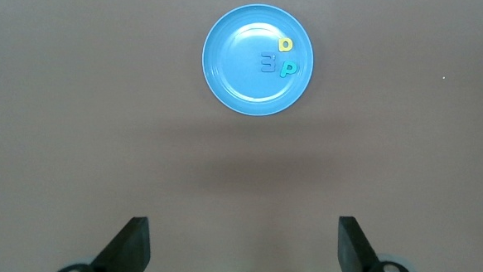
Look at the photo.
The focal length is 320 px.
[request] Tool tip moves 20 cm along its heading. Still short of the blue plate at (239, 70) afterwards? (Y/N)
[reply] Y.
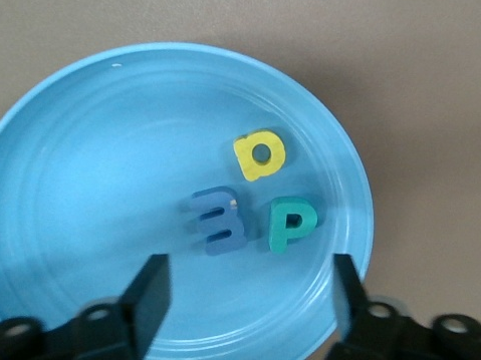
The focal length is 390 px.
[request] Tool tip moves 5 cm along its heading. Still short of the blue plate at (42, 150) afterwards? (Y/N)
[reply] N.
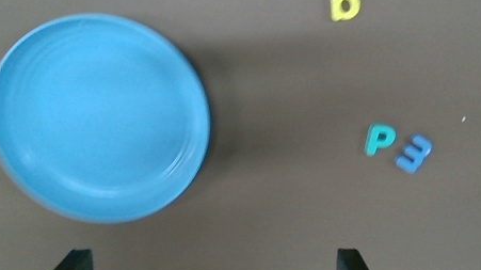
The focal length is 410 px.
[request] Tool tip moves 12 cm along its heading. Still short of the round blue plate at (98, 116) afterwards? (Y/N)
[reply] Y.
